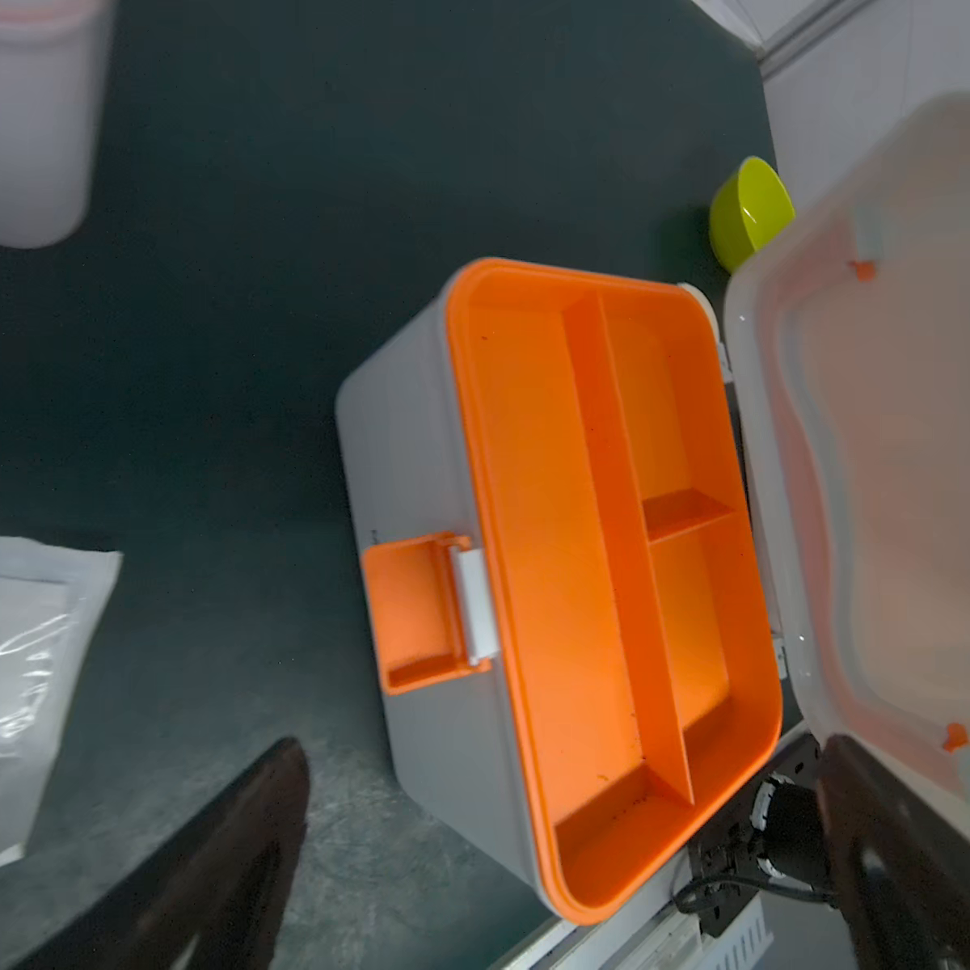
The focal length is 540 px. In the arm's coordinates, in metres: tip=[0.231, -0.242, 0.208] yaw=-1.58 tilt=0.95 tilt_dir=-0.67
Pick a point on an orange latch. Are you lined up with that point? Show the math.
Orange latch: at (417, 614)
Spot straight below the gripper: (274, 675)
Offset right in the picture ≈ 0.014 m
Offset up in the picture ≈ 0.025 m
Picture right, in the arm's axes = (cos(yaw), sin(yaw)) = (cos(-1.58), sin(-1.58)) = (-0.009, -1.000)
Picture up, in the arm's axes = (-sin(yaw), cos(yaw)) = (1.000, -0.009)
Move = offset right × picture right + offset up × picture up = 0.014 × (-0.009, -1.000) + 0.025 × (1.000, -0.009) = (0.025, -0.014) m
Target = tip + move = (0.231, -0.242) + (0.025, -0.014) = (0.256, -0.256) m
Length of the move = √(0.025² + (-0.014)²) = 0.029 m
Lined up (within 0.02 m)? 0.029 ≥ 0.02, so no
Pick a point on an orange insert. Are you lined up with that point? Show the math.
Orange insert: at (550, 504)
Spot straight below the gripper: (274, 675)
Offset right in the picture ≈ 0.071 m
Offset up in the picture ≈ 0.066 m
Picture right, in the arm's axes = (cos(yaw), sin(yaw)) = (cos(-1.58), sin(-1.58)) = (-0.009, -1.000)
Picture up, in the arm's axes = (-sin(yaw), cos(yaw)) = (1.000, -0.009)
Move = offset right × picture right + offset up × picture up = 0.071 × (-0.009, -1.000) + 0.066 × (1.000, -0.009) = (0.065, -0.072) m
Target = tip + move = (0.231, -0.242) + (0.065, -0.072) = (0.296, -0.314) m
Length of the move = √(0.065² + (-0.072)²) = 0.097 m
Lined up (within 0.02 m)? 0.097 ≥ 0.02, so no
